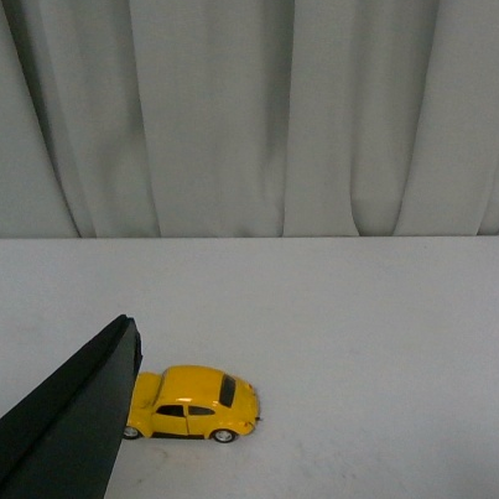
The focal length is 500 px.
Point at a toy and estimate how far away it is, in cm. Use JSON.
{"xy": [191, 403], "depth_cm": 34.8}
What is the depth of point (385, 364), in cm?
42.9
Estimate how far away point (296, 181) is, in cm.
52.9
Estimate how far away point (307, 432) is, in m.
0.373
